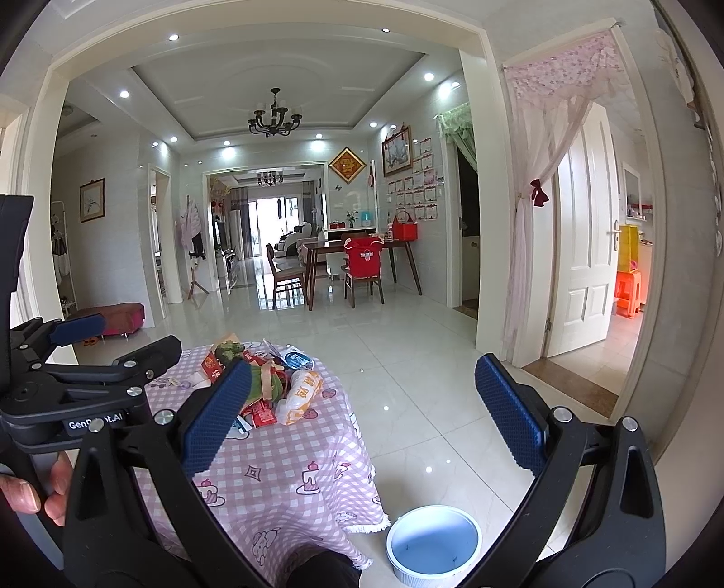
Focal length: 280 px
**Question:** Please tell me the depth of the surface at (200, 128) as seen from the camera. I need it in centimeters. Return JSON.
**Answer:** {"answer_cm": 313}

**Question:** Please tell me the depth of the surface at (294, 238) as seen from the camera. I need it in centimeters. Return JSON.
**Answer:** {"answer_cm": 512}

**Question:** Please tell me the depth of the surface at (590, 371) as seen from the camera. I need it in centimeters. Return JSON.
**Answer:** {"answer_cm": 135}

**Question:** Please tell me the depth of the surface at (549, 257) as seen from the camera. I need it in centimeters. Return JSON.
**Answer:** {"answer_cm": 149}

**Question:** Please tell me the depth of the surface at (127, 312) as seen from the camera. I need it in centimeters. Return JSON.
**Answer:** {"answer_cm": 226}

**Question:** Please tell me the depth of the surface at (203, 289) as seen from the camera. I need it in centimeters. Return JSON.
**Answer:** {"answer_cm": 409}

